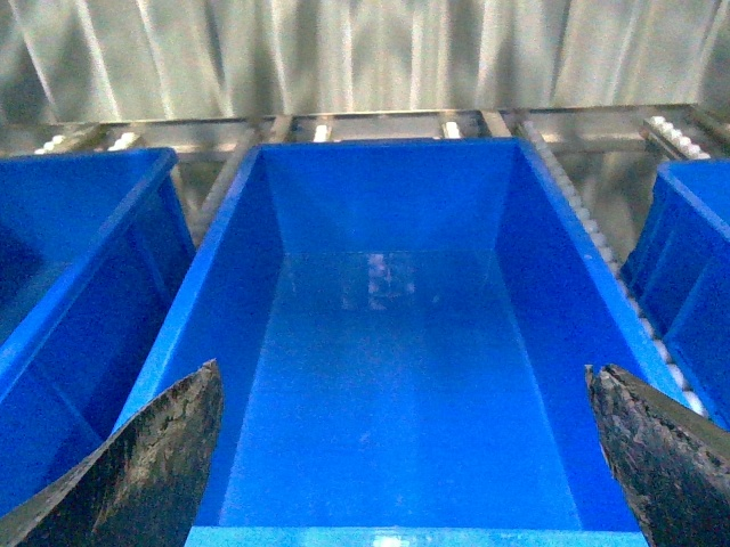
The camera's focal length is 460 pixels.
The picture puts the spot at pixel (561, 225) at a depth of 46.2 cm.
A straight line from the spot at pixel (545, 486) to the spot at pixel (700, 386) would be 20.0 cm long.
Seen from the camera, of the spot at pixel (265, 166) and the spot at pixel (98, 482) the further one is the spot at pixel (265, 166).
